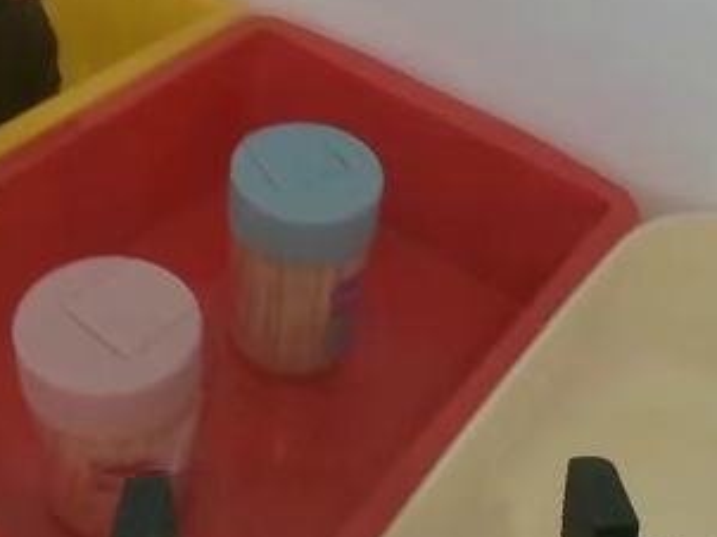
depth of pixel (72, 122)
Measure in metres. Depth: 0.326 m.
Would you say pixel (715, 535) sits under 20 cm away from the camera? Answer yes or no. No
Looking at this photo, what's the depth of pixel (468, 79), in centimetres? Around 37.4 cm.
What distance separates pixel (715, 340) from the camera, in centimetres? Approximately 35.6 cm.
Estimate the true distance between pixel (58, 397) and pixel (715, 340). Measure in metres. Around 0.243 m, point to point.
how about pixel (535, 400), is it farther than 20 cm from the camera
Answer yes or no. Yes
